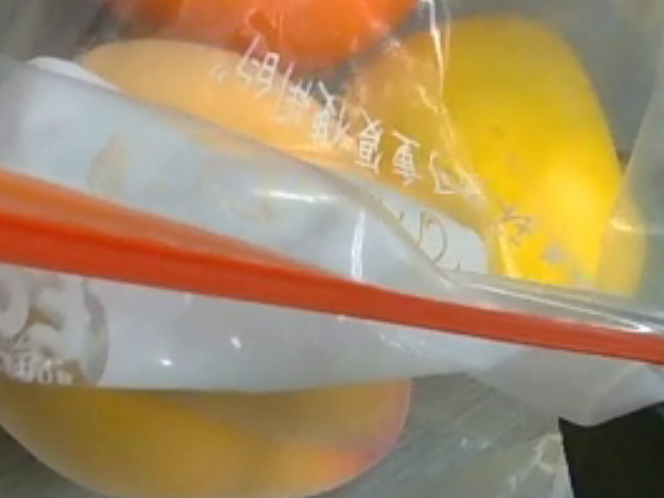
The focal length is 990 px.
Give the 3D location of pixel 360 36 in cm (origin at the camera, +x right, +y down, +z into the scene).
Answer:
(0.5, -4.1, 18.9)

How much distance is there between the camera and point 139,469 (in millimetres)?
152

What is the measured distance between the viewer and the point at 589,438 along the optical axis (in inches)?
5.40

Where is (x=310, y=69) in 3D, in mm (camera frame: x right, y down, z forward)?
(-4, -33, 183)

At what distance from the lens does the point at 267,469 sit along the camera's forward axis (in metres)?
0.16

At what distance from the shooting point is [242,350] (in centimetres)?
10.1

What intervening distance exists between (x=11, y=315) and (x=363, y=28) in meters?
0.11

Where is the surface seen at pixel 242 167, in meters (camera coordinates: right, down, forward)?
(-0.010, -0.009, 0.108)

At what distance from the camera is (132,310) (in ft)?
0.32

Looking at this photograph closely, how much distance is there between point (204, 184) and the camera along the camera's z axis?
10.6cm

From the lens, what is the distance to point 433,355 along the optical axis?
0.10m

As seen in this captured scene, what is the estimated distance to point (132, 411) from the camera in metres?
0.15

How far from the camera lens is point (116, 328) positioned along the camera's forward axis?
0.10 metres
